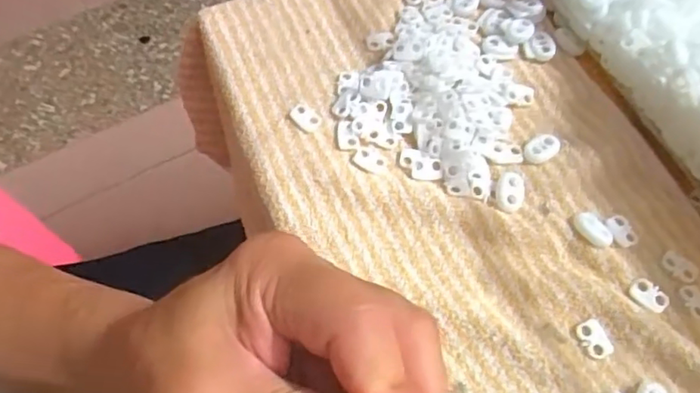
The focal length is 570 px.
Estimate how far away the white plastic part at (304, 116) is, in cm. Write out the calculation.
Opposite edges: (293, 106), (316, 130)
Real size ≈ 1.9 cm
Size in pixels = sqrt((316 - 293)^2 + (130 - 106)^2) = 33 px
Distance = focal length * real size / size in pixels = 570 * 1.9 / 33 = 32.8 cm
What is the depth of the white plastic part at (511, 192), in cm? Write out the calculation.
Opposite edges: (509, 171), (509, 213)
Real size ≈ 2.3 cm
Size in pixels = 213 - 171 = 42 px
Distance = focal length * real size / size in pixels = 570 * 2.3 / 42 = 31.2 cm
